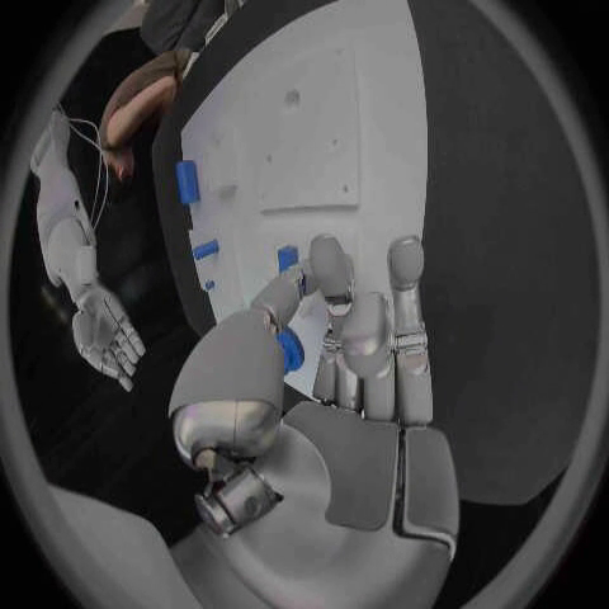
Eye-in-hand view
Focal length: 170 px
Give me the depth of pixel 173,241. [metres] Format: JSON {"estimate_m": 0.411}
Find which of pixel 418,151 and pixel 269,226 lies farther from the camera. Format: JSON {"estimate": "pixel 269,226"}
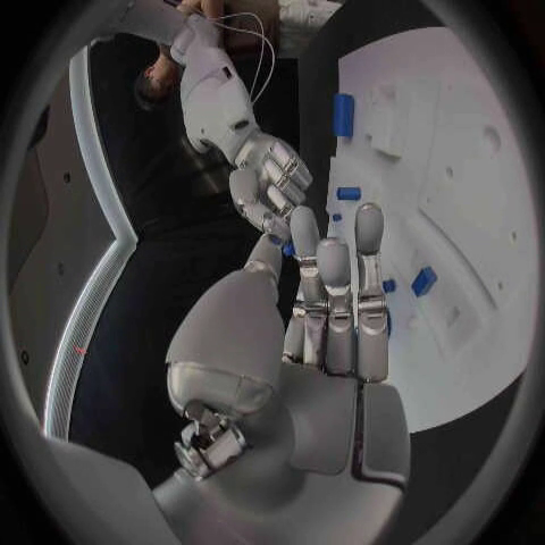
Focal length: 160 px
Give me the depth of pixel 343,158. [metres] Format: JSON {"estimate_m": 0.241}
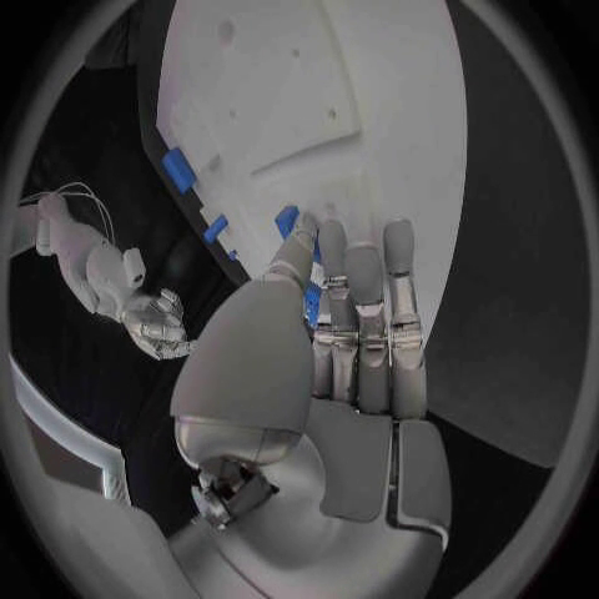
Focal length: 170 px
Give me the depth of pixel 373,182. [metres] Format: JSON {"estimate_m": 0.085}
